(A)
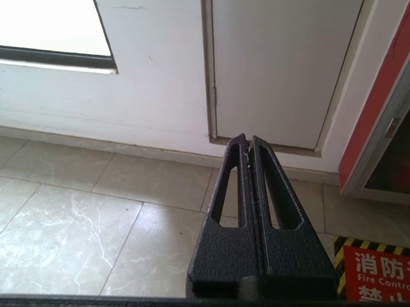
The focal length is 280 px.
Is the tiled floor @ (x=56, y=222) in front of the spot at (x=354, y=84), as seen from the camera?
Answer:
no
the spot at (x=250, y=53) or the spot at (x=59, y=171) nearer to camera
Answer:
spot at (x=250, y=53)
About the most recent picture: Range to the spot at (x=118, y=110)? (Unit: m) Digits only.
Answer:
1.42
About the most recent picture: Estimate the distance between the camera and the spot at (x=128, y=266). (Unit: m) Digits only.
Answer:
1.19
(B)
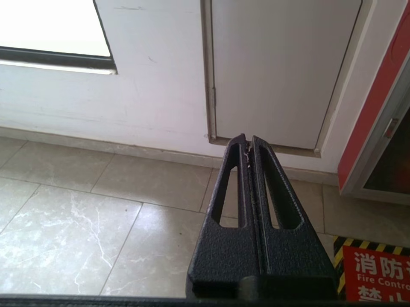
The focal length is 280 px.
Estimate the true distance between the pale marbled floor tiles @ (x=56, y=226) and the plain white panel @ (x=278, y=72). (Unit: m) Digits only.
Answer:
1.22
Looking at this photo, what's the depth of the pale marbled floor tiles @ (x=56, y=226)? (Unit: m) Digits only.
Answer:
1.35
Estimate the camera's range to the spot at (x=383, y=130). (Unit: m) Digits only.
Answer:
0.91
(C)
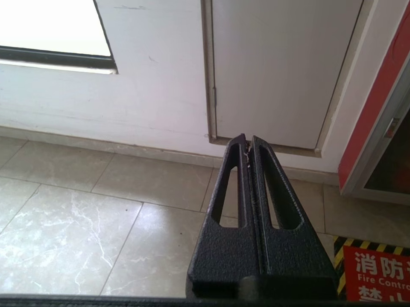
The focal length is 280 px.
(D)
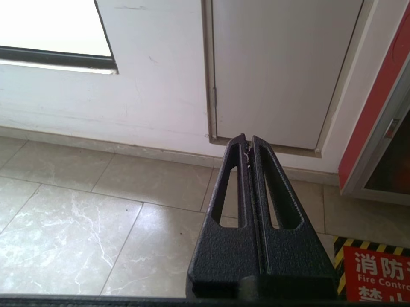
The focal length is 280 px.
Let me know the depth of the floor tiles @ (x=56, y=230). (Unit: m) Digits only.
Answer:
1.33
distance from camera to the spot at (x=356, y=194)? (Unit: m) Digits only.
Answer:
1.16
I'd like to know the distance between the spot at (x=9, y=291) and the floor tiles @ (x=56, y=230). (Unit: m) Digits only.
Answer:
0.28
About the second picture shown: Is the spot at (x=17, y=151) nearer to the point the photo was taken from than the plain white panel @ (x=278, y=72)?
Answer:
no
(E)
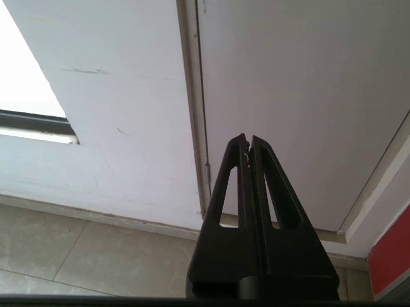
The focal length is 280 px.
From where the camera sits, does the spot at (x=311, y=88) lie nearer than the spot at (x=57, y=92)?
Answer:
yes
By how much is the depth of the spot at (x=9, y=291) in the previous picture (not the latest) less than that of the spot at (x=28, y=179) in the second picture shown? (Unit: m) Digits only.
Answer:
0.39
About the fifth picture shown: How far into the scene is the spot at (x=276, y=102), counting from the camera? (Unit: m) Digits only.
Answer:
0.68
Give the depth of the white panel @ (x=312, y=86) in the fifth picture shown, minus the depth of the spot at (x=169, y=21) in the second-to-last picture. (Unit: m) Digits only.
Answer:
-0.40
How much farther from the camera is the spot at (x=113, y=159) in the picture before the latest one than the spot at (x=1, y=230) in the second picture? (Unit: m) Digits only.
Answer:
0.27
